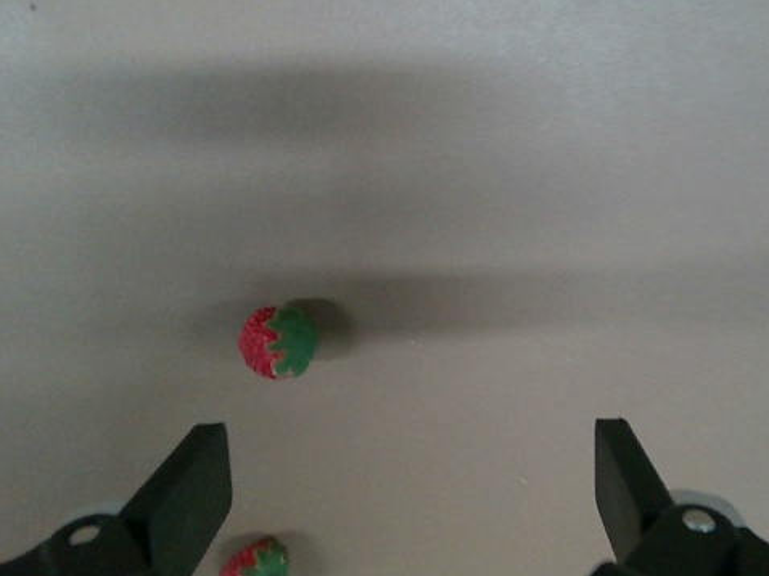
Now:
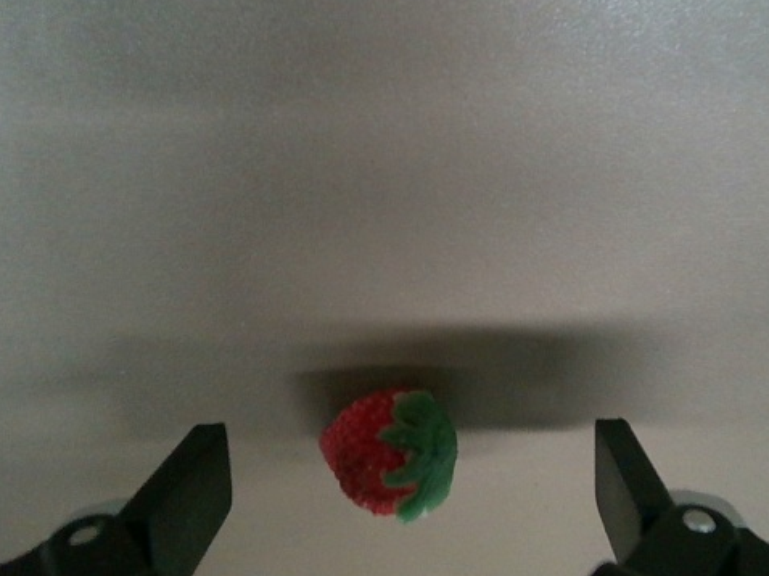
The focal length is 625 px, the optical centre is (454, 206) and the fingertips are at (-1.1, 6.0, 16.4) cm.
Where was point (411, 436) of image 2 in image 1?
[282, 325]
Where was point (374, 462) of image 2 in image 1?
[261, 342]
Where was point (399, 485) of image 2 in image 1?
[273, 352]
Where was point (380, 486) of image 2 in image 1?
[265, 356]
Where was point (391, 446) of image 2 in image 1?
[270, 330]
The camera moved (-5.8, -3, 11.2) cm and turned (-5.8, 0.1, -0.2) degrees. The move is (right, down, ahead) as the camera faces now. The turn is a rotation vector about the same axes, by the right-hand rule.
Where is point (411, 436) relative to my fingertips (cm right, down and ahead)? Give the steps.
Same point in image 1: (282, 325)
Lens distortion: small
Corrected for the turn = (282, 325) rotated by (5.8, -0.1, 0.2) degrees = (283, 260)
Disparity in y = 260 - 436 = -176 px
Pixels from centre = 260 - 206 = 54 px
Depth = (focal length * move down - pixels from centre * move ahead) / disparity = (625 * (-3) - 54 * 11.2) / (-176) = (-1875 - 604.8) / (-176) = -2479.8 / (-176) = 14.1 cm
Right of the camera = (x - centre x) * depth / focal length = (411 - 454) * 14.1 / 625 = -1.0 cm
Down from the camera = (y - centre y) * depth / focal length = (436 - 206) * 14.1 / 625 = 5.2 cm
Offset = (right, down, depth) - fingertips = (-1.0, 5.2, 14.1) - (-1.1, 6.0, 16.4) = (0.1, -0.8, -2.3) cm
Between the fingers? maybe
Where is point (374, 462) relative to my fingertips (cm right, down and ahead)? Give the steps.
Same point in image 1: (261, 342)
Lens distortion: small
Corrected for the turn = (261, 342) rotated by (5.8, -0.1, 0.2) degrees = (263, 276)
Disparity in y = 276 - 462 = -186 px
Pixels from centre = 276 - 206 = 70 px
Depth = (focal length * move down - pixels from centre * move ahead) / disparity = (625 * (-3) - 70 * 11.2) / (-186) = (-1875 - 784) / (-186) = -2659 / (-186) = 14.3 cm
Right of the camera = (x - centre x) * depth / focal length = (374 - 454) * 14.3 / 625 = -1.8 cm
Down from the camera = (y - centre y) * depth / focal length = (462 - 206) * 14.3 / 625 = 5.9 cm
Offset = (right, down, depth) - fingertips = (-1.8, 5.9, 14.3) - (-1.1, 6.0, 16.4) = (-0.7, -0.1, -2.1) cm
Between the fingers? yes
